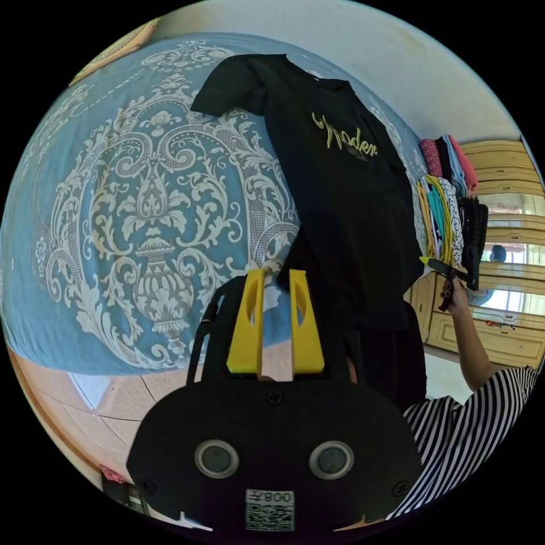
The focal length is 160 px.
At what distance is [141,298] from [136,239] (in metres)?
0.074

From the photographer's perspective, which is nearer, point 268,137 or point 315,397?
point 315,397

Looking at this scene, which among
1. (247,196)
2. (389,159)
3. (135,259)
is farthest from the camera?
(389,159)

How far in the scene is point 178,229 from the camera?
0.173m

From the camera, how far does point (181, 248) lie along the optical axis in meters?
0.176

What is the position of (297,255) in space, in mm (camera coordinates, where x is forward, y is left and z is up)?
(232, -33, 33)

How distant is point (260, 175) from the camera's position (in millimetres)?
212

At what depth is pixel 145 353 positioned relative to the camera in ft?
0.523

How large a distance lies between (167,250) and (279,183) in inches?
7.44

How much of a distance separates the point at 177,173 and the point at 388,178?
1.708ft

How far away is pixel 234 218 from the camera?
0.201 metres

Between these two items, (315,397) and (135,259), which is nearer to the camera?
(315,397)

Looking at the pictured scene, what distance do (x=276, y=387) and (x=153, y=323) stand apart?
19.4 cm

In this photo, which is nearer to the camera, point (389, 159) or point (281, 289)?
point (281, 289)

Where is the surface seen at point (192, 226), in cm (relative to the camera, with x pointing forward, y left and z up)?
(18.0, 10.5, 6.6)

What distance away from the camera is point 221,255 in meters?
0.197

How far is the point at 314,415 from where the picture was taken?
0.041 metres

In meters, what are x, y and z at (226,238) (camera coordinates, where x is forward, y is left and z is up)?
(0.198, 0.064, 0.052)

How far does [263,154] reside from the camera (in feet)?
0.692

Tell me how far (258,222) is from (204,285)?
11.2cm

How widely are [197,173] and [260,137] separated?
130mm

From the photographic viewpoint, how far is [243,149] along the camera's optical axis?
0.197m

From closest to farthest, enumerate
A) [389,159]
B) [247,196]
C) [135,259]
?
[135,259] < [247,196] < [389,159]
